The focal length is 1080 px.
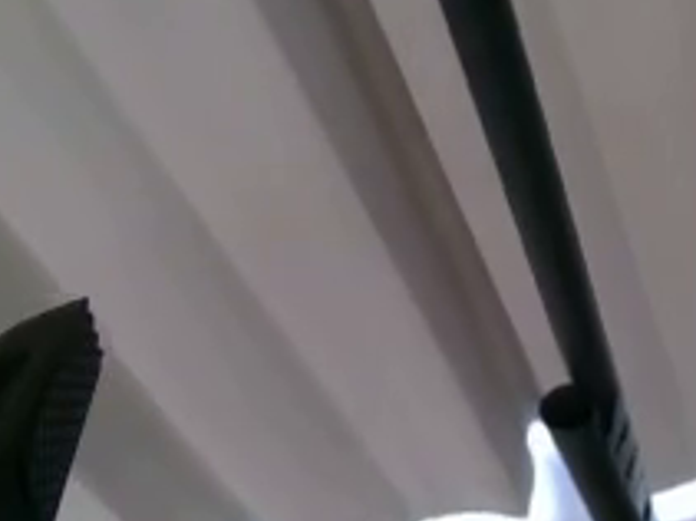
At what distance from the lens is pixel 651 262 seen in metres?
0.916

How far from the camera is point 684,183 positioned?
849 millimetres

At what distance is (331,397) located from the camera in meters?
1.046

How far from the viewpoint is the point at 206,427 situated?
1.062 m

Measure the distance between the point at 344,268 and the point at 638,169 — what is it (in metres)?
0.261

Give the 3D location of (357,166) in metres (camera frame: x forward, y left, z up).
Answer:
(0.876, -0.008, 0.073)

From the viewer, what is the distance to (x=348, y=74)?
32.55 inches

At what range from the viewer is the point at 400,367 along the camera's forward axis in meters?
1.023

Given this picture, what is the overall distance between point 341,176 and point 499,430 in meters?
0.380

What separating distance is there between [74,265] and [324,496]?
15.63 inches

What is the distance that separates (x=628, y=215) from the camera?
87.7 cm

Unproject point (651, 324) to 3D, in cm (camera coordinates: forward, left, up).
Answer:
(96.9, -27.8, -6.0)

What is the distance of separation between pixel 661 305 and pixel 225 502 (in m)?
0.519

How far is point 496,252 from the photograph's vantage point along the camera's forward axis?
0.943m

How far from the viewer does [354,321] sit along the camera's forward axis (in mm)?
978

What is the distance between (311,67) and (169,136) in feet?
0.393

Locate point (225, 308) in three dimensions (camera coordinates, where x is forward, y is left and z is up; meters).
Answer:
(0.959, 0.108, -0.045)

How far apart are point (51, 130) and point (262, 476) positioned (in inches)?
17.90
